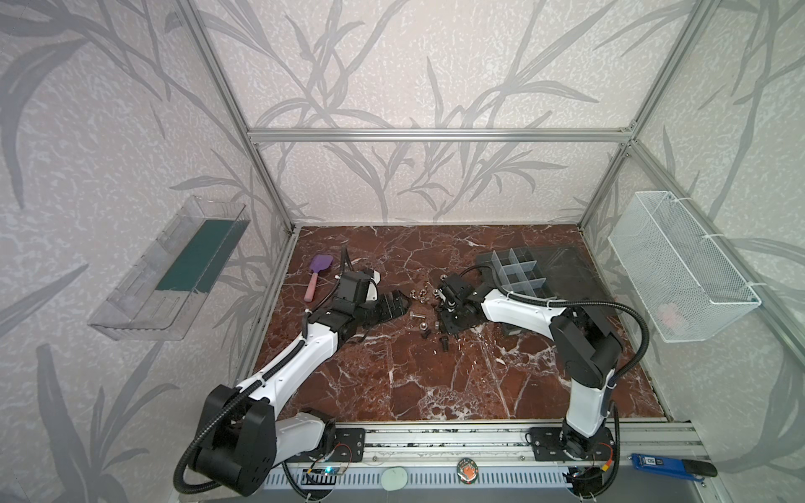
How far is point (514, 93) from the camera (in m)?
0.894
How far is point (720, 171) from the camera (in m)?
0.713
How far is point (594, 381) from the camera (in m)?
0.496
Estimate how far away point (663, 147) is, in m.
0.881
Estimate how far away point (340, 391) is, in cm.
83.7
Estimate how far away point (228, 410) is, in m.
0.403
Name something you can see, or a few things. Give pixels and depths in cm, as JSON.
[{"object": "white wire mesh basket", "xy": [696, 288], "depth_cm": 62.5}, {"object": "aluminium base rail", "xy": [432, 456], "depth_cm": 73.8}, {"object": "blue black handheld tool", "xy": [684, 469], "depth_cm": 68.5}, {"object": "purple pink spatula", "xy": [318, 263], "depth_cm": 110.1}]
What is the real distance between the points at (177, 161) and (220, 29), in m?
0.349
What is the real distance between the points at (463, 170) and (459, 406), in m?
0.757
